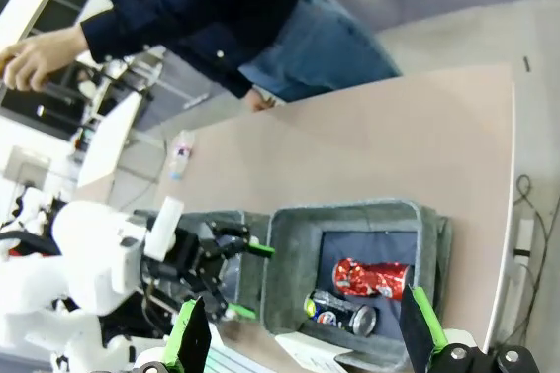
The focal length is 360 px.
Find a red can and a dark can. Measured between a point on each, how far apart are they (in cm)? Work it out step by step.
Red can: at (355, 278), depth ≈ 53.3 cm
Dark can: at (325, 308), depth ≈ 57.0 cm
Difference across the image ≈ 6.9 cm
Depth difference = 57.0 - 53.3 = 3.7 cm
Distance = √(difference across the image² + depth difference²) = √(6.9² + 3.7²) = 7.8 cm
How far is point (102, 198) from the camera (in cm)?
191.8
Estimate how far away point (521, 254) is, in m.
1.08
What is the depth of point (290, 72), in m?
0.89
